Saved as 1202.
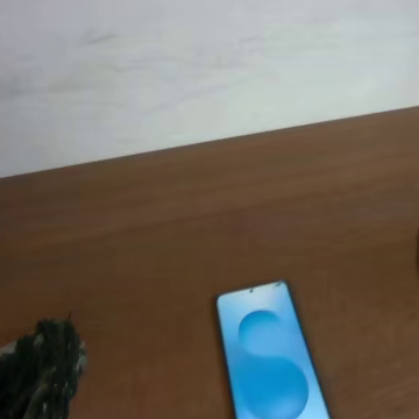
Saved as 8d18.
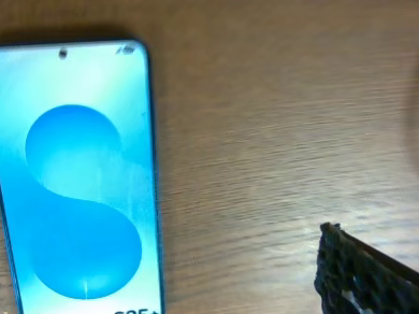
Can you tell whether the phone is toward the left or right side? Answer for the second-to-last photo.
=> right
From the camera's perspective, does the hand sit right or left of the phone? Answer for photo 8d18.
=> right
